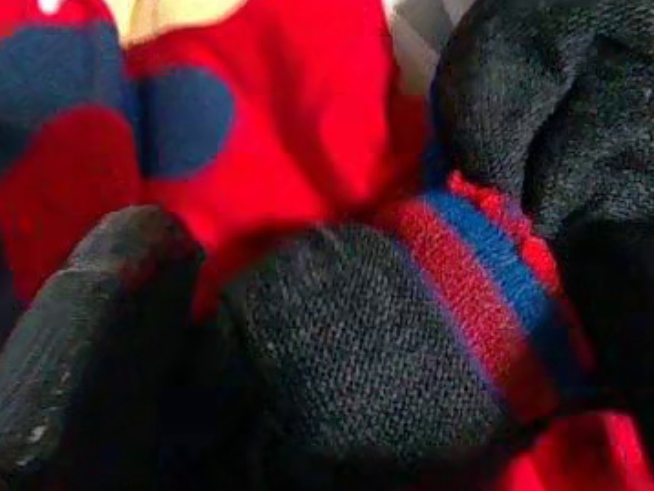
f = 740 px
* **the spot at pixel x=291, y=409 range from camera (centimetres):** 8.9
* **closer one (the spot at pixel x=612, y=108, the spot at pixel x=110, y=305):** spot at pixel x=110, y=305
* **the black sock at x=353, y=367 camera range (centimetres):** 8.8
